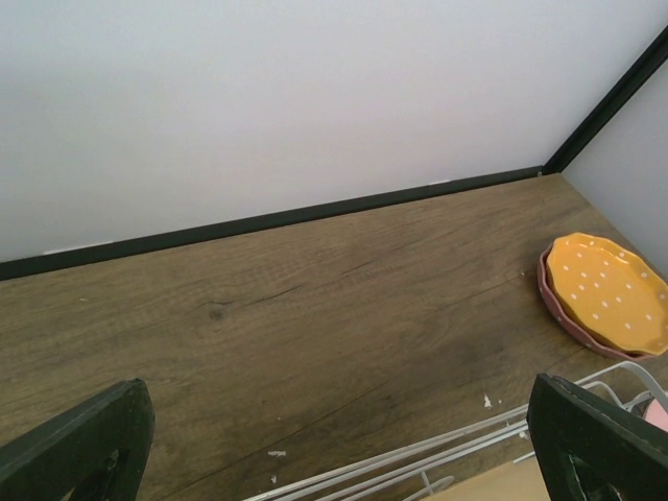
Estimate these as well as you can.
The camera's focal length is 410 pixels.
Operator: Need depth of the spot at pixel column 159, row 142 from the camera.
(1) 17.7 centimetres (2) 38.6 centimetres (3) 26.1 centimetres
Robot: 2
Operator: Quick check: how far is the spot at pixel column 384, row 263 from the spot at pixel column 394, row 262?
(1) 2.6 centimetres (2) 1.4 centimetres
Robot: 2
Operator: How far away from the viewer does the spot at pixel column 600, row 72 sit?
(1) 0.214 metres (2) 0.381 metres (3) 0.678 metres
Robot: 3
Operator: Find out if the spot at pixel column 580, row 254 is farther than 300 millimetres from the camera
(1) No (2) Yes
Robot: 2
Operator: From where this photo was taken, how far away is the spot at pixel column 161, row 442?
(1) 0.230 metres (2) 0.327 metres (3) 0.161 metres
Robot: 2
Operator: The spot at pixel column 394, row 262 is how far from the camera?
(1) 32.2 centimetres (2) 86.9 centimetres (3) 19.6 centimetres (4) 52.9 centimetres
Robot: 4
